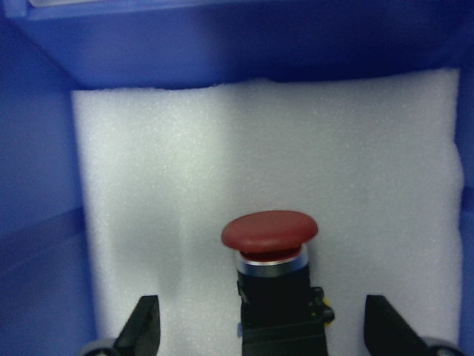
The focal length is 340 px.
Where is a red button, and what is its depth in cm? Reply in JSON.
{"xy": [264, 235], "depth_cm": 12.7}
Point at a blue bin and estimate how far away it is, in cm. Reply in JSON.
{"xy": [111, 44], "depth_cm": 13.1}
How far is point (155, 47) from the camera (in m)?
0.134
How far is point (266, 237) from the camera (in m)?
0.126
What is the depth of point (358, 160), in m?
0.155
